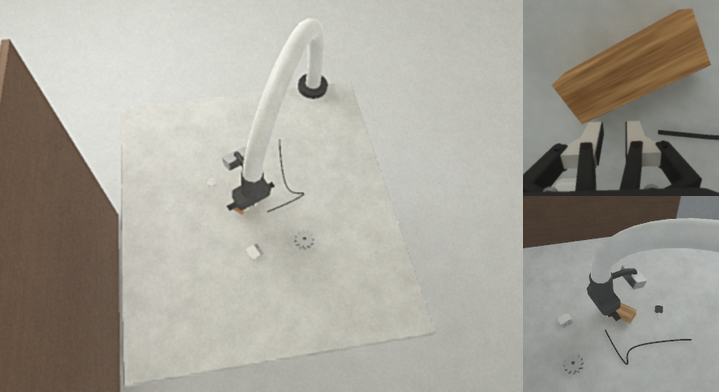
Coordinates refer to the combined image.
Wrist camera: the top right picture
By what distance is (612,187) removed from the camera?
191 mm

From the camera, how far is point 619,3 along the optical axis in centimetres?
10.9

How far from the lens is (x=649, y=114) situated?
146 mm

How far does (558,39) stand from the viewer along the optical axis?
0.12 metres

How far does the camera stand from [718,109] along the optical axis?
13.9 cm

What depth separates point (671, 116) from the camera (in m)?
0.14

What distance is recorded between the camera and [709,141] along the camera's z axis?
155 millimetres
